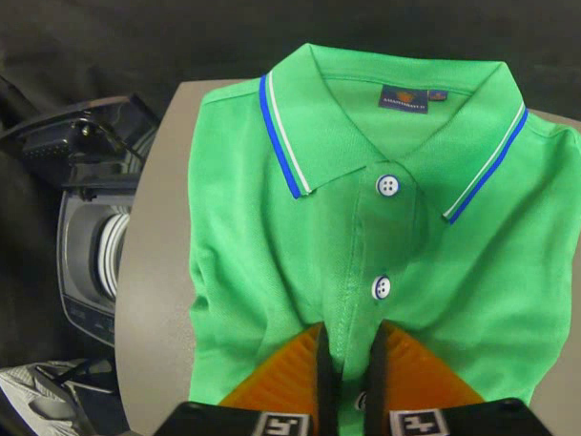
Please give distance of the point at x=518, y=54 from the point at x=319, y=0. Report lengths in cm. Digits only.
44.3
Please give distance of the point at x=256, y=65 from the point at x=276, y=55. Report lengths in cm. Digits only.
7.1
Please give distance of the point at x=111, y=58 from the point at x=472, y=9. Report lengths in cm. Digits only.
96.2
